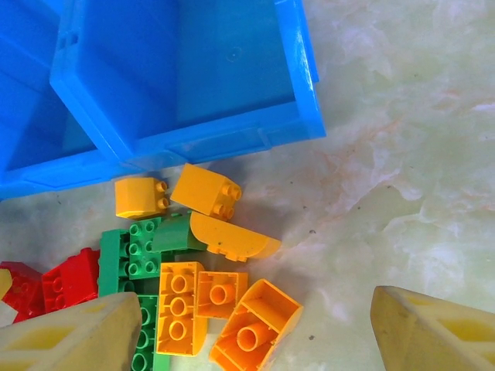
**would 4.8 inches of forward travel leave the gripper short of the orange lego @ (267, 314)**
no

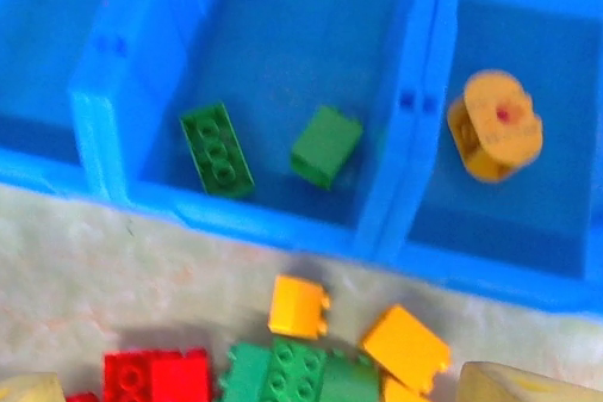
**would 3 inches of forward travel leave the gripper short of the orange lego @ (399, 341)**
yes

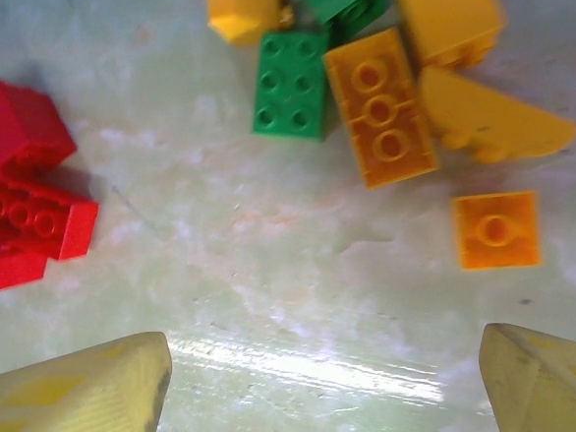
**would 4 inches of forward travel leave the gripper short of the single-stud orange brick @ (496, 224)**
no

